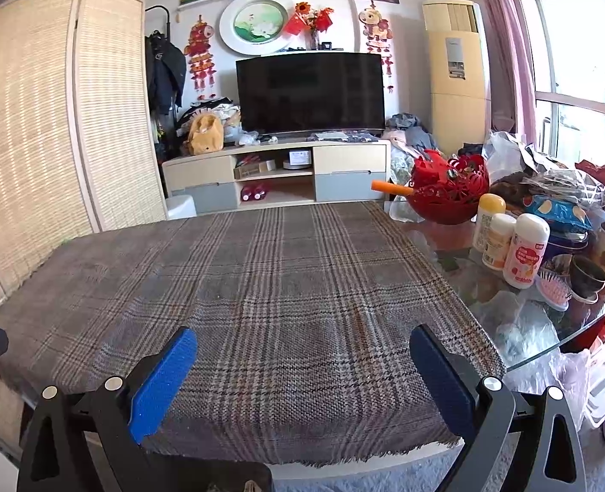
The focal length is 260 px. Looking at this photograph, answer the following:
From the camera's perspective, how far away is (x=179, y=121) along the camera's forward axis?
166.8cm

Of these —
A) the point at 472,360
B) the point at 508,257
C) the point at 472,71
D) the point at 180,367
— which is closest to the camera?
the point at 180,367

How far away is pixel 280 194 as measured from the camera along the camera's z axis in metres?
1.786

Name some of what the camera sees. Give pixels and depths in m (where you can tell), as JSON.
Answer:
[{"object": "TV", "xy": [310, 91], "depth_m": 1.688}, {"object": "glass tabletop", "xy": [536, 325]}, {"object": "woven screen", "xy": [44, 136]}, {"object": "bin", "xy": [258, 479], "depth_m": 0.233}, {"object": "red bowl", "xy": [447, 192], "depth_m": 0.441}]

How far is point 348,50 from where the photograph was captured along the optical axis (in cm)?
163.4

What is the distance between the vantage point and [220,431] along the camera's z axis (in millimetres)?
191

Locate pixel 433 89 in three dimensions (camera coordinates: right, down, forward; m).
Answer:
(0.945, -1.135, 1.488)

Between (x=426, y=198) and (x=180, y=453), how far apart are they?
0.593 meters

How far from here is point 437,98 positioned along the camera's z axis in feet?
4.923

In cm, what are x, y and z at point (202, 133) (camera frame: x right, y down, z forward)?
(-63.3, -71.8, 148.9)

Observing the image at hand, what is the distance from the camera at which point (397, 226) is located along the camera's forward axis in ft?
1.626

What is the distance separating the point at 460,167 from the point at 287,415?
61.7 centimetres

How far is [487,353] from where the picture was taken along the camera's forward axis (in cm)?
20.6

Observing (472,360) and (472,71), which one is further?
(472,71)

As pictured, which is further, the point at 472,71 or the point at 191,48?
the point at 191,48

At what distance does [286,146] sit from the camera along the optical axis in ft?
4.956

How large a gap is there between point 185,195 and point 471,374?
1.673 m

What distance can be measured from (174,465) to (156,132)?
2183mm
